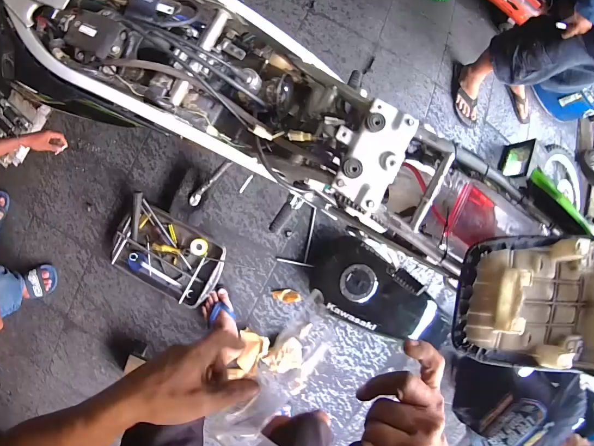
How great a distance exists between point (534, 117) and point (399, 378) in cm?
169.1

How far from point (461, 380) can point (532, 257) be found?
78.2 cm

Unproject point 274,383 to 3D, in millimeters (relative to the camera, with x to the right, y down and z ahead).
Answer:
(-59, 580, 1120)

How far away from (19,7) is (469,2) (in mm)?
1832

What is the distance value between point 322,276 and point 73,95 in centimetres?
87.7

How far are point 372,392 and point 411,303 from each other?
0.848m

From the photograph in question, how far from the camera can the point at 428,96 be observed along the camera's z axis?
3.887 ft

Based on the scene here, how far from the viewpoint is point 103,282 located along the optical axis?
1019 millimetres

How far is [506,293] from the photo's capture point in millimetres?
423

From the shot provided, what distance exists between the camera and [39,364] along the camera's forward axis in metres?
0.955

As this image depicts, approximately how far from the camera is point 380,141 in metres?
0.482

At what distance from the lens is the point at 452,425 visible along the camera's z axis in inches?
50.76

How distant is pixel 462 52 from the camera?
1.246 m

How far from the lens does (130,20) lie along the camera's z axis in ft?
1.241

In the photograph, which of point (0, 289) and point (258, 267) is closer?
point (0, 289)

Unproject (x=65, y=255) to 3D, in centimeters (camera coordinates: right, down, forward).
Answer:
(-80.8, 13.1, 97.9)

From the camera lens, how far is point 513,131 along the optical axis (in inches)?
50.51

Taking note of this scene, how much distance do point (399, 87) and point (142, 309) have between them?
124.7 centimetres

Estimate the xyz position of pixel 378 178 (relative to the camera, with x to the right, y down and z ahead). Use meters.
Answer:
(0.125, -0.066, 0.497)
